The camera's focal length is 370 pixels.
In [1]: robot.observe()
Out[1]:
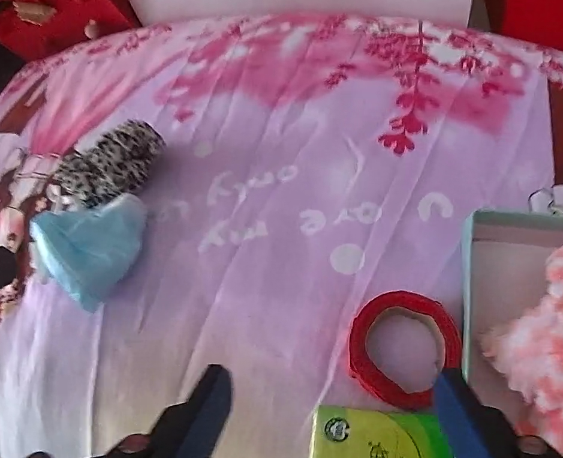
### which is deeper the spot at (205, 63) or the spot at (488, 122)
The spot at (205, 63)

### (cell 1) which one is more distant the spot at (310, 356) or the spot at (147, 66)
The spot at (147, 66)

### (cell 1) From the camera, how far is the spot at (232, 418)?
170 mm

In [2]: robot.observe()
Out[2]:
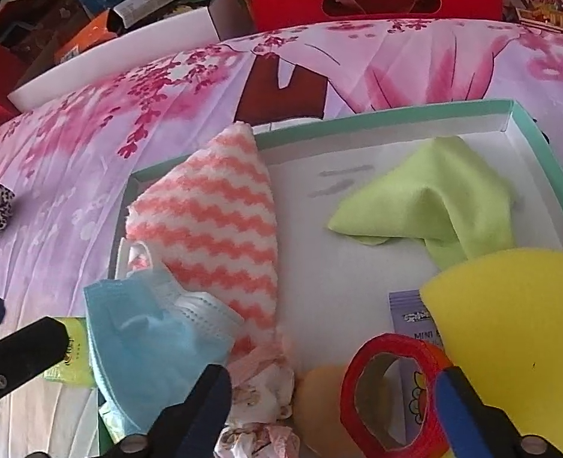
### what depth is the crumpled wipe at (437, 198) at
168 mm

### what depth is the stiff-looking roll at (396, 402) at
157 mm

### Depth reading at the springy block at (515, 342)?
118 mm

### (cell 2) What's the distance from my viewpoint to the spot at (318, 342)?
194 mm

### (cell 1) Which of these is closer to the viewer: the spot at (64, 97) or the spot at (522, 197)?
The spot at (522, 197)

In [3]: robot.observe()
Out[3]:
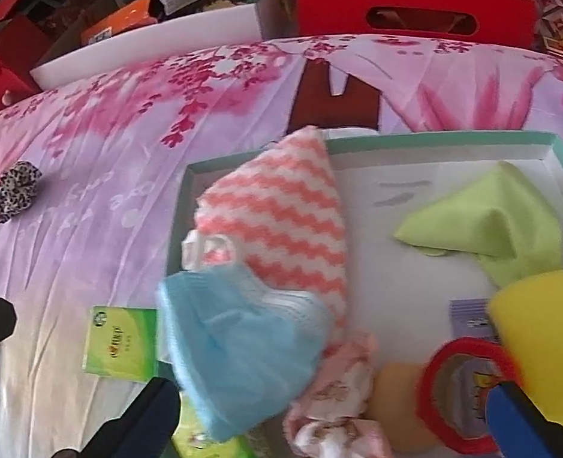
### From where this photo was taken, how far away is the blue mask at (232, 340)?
156 mm

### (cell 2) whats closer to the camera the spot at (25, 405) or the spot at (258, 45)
The spot at (25, 405)

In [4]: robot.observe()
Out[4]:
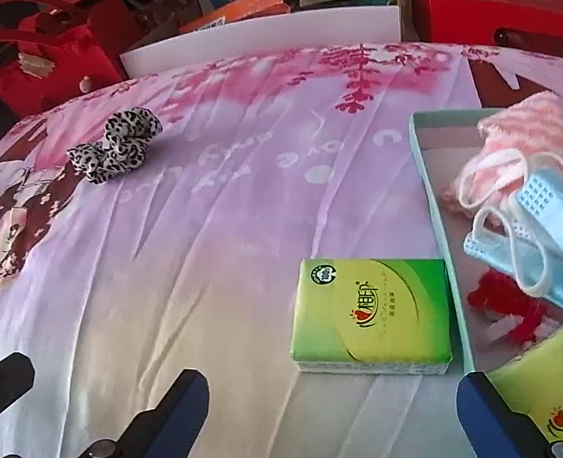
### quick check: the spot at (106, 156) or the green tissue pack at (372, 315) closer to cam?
The green tissue pack at (372, 315)

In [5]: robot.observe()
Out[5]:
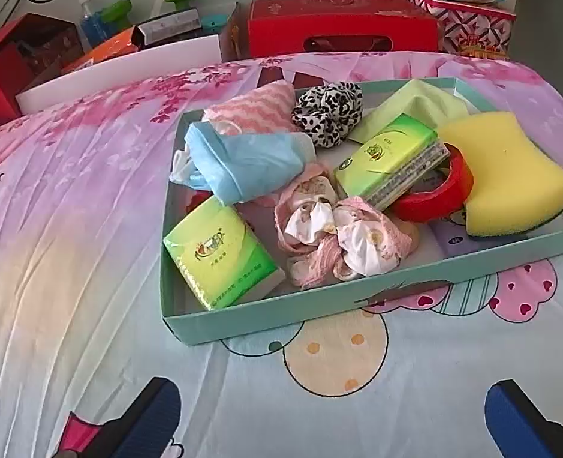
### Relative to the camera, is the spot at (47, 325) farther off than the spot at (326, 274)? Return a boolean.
True

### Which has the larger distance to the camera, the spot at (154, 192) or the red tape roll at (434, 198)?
The spot at (154, 192)

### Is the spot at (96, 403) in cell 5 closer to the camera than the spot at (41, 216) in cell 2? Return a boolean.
True

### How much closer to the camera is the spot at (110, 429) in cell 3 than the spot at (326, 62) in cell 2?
247 mm

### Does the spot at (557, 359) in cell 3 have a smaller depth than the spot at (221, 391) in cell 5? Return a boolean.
True

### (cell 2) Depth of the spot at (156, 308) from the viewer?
165 mm

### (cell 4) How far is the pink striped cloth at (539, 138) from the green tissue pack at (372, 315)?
120 mm

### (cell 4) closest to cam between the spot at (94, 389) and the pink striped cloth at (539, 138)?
The pink striped cloth at (539, 138)

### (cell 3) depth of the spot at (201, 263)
211 mm

